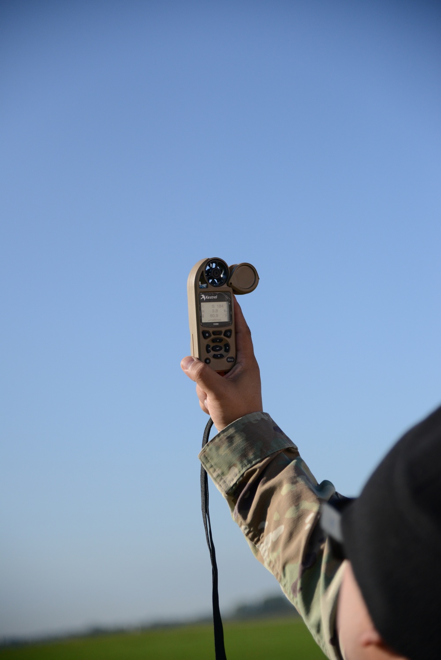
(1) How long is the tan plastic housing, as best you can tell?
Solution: 0.130 m
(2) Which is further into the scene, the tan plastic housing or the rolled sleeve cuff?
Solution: the tan plastic housing
